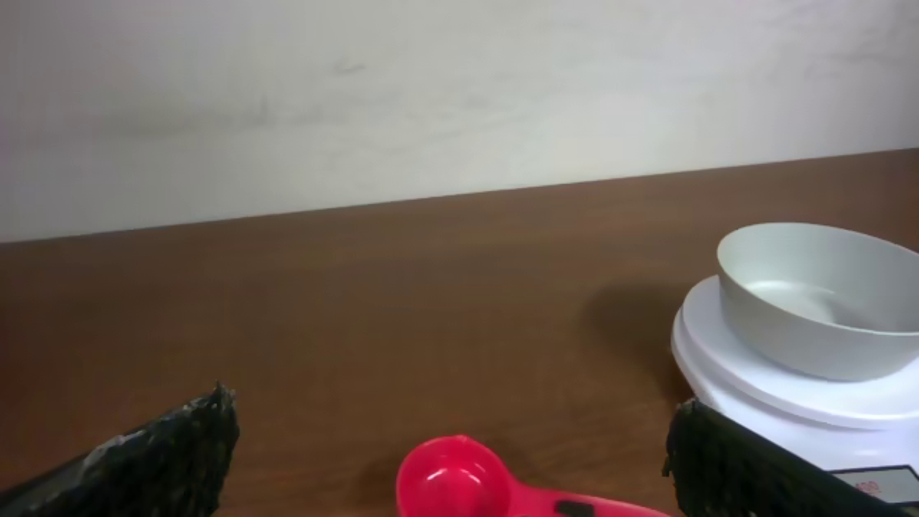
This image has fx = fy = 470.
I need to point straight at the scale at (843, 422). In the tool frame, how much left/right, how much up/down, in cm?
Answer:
Right by 20.9 cm, down by 11.8 cm
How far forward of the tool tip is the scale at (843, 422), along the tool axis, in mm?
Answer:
Around 116 mm
